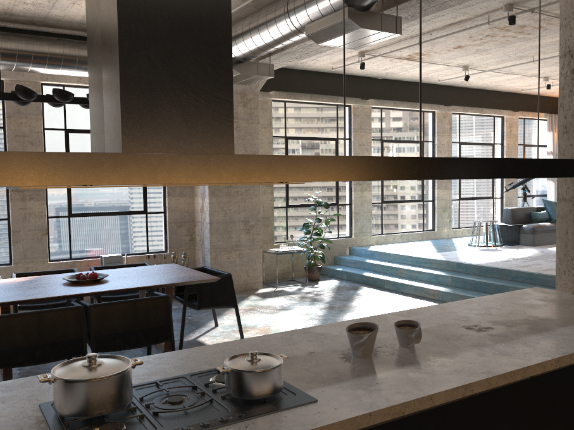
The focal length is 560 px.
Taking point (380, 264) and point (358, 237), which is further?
point (358, 237)

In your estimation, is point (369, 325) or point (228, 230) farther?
point (228, 230)

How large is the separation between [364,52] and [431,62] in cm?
148

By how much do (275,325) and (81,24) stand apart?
459cm

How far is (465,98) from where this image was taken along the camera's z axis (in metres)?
12.0

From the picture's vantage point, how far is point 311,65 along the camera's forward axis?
9444 millimetres

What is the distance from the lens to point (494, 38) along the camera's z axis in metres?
7.87

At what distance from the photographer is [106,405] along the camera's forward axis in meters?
1.77

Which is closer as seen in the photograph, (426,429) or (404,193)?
(426,429)

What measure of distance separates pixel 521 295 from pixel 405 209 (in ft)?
26.4

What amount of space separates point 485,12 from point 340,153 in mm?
4365

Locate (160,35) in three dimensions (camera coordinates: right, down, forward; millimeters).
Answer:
(-390, -553, 1726)

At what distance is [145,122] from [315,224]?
876 cm

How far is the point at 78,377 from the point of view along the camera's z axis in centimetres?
177

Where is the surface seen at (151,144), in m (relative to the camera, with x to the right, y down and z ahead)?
(-0.42, -0.22, 1.72)

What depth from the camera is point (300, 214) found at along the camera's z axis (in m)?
10.2

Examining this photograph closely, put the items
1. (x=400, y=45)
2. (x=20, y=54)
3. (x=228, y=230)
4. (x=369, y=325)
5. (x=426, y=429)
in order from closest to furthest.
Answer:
(x=426, y=429) → (x=369, y=325) → (x=20, y=54) → (x=400, y=45) → (x=228, y=230)

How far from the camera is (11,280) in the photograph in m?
5.63

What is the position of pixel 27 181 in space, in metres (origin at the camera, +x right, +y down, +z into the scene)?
(-0.69, -0.09, 1.47)

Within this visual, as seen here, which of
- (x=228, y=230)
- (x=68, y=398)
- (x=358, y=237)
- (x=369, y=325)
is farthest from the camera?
(x=358, y=237)

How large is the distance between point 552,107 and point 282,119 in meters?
7.50

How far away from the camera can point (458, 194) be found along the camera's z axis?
40.7 feet

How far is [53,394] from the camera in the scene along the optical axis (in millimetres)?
1799
